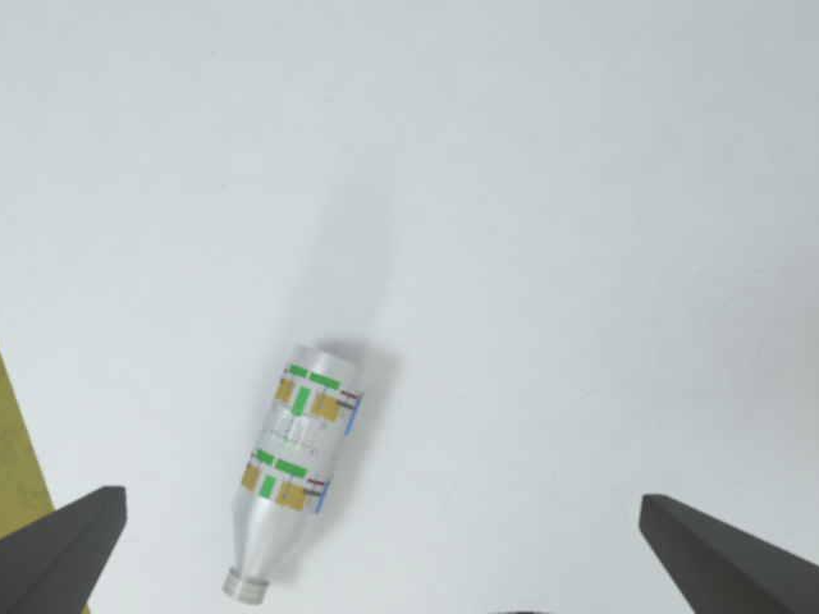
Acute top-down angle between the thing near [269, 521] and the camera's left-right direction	70°
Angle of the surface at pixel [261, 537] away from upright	64°
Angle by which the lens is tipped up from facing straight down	10°
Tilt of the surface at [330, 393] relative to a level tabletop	15°
